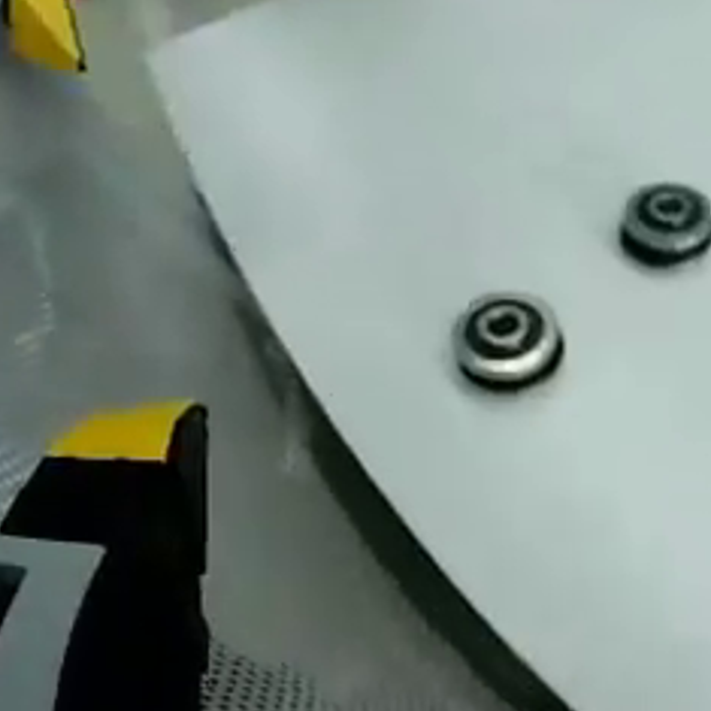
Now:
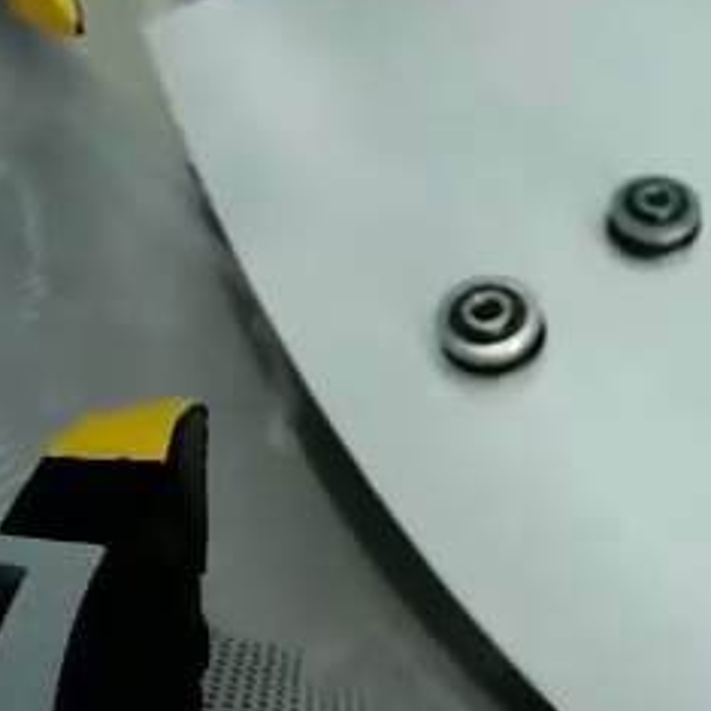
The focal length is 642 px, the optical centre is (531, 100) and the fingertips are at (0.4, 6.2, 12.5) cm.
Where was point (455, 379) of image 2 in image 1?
[473, 396]
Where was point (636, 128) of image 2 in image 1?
[644, 138]
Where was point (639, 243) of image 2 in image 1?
[654, 251]
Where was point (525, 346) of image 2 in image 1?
[542, 360]
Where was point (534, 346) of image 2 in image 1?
[551, 360]
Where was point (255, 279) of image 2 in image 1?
[266, 304]
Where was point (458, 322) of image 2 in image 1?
[474, 338]
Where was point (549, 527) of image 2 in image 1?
[572, 543]
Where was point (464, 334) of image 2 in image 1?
[481, 350]
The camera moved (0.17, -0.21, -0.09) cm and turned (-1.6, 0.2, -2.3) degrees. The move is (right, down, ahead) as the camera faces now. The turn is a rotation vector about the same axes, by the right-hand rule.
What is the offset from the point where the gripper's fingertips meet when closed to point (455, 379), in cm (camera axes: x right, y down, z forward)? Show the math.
Match in image 1: (473, 396)
Lens distortion: too large to triangulate
Estimated depth ≈ 23.5 cm
Right of the camera ≈ -3.0 cm
Down from the camera ≈ 11.0 cm
Offset = (right, down, depth) - fingertips = (-3.0, 11.0, 23.5) - (0.4, 6.2, 12.5) = (-3.4, 4.8, 11.0) cm
Would closing now pinch that exact spot? no
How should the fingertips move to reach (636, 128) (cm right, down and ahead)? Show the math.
Match in image 1: (644, 138)
Lens distortion: small
Without the rotation = (644, 138) rotated by (1.6, -0.2, 2.3) degrees = (640, 124)
Shift in x = 640 - 636 = 4 px, too small to triangulate
Estimated depth ≈ 36.7 cm
Right of the camera = (x - centre x) · depth / focal length = (636 - 531) · 36.7 / 642 = 6.0 cm
Down from the camera = (y - centre y) · depth / focal length = (128 - 100) · 36.7 / 642 = 1.6 cm
Offset = (right, down, depth) - fingertips = (6.0, 1.6, 36.7) - (0.4, 6.2, 12.5) = (5.6, -4.6, 24.2) cm
Would closing now pinch that exact spot? no
